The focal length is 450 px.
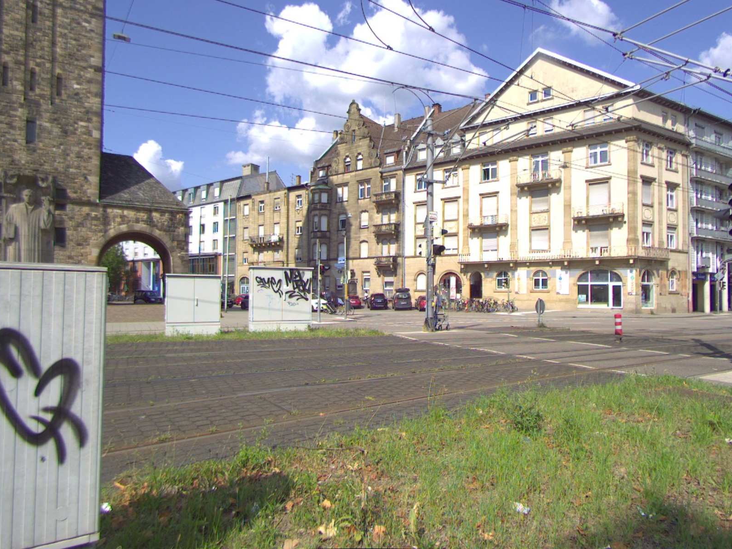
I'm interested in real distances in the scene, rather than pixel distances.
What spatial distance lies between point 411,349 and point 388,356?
1.14 metres

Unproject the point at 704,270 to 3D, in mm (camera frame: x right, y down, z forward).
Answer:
(34264, -413, 45491)

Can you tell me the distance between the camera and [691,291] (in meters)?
51.9

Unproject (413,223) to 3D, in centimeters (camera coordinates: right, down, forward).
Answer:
(538, -563, 5132)

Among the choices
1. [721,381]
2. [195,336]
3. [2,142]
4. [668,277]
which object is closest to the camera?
[721,381]

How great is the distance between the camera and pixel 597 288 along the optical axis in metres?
45.0

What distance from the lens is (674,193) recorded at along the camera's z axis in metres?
42.2

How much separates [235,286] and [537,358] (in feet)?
212

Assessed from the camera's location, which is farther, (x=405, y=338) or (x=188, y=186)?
(x=188, y=186)

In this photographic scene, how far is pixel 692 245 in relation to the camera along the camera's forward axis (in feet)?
146

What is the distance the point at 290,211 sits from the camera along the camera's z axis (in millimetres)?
62872

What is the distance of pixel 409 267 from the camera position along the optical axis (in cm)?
5138

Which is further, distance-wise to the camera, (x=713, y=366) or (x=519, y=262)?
(x=519, y=262)

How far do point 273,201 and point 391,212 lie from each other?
20.0 metres

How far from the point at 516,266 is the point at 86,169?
36.4 meters

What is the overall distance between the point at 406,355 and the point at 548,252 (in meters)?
36.5

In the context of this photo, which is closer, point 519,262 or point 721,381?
point 721,381

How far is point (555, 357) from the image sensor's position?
9456 millimetres

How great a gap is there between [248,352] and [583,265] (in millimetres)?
38105

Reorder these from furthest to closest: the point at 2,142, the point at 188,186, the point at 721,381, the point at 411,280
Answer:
the point at 188,186, the point at 411,280, the point at 2,142, the point at 721,381

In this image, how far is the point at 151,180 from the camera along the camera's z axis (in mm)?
31579

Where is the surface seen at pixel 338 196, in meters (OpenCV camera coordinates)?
(-3.50, -9.64, 57.89)

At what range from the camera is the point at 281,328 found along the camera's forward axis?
14.5 metres
